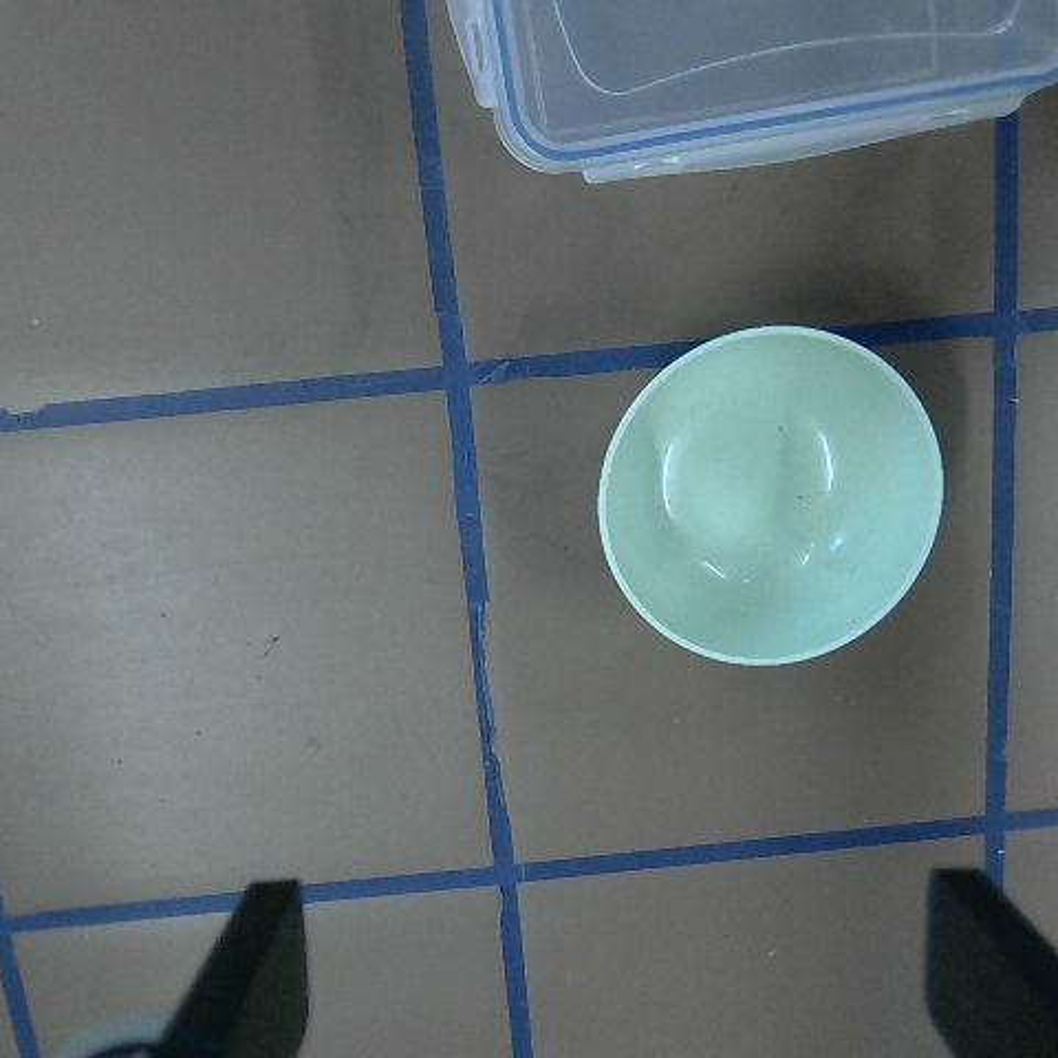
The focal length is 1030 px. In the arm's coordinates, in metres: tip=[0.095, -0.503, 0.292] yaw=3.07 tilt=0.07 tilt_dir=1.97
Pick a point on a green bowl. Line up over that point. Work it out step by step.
Green bowl: pixel (772, 490)
Spot straight below the gripper: (540, 541)
Offset right in the image ≈ 0.104 m
Offset up in the image ≈ 0.021 m
Image right, in the arm's axes = (cos(yaw), sin(yaw)) = (cos(3.07), sin(3.07)) = (-0.997, 0.072)
Image up, in the arm's axes = (-sin(yaw), cos(yaw)) = (-0.072, -0.997)
Move = offset right × image right + offset up × image up = 0.104 × (-0.997, 0.072) + 0.021 × (-0.072, -0.997) = (-0.105, -0.013) m
New position = tip + move = (0.095, -0.503) + (-0.105, -0.013) = (-0.010, -0.516) m
Length of the move = √((-0.105)² + (-0.013)²) = 0.106 m
Lined up already (within 0.02 m)? 0.106 ≥ 0.02, so no
